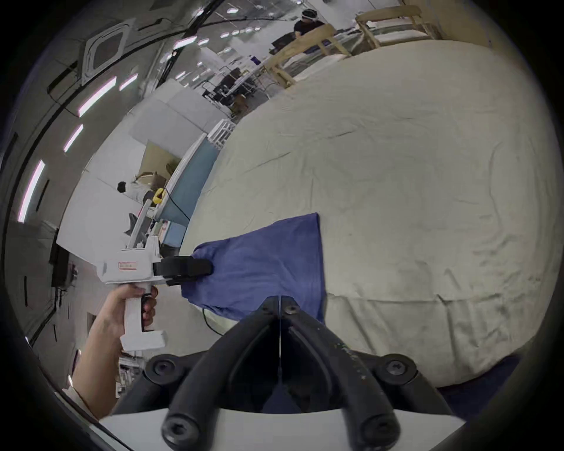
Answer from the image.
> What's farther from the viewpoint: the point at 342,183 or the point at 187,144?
the point at 187,144
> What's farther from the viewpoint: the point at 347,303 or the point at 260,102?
the point at 260,102
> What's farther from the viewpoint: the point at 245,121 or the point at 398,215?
the point at 245,121
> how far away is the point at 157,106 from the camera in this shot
2.43 m
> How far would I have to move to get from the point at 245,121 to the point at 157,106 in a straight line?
3.66 m
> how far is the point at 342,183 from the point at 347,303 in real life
0.20 m
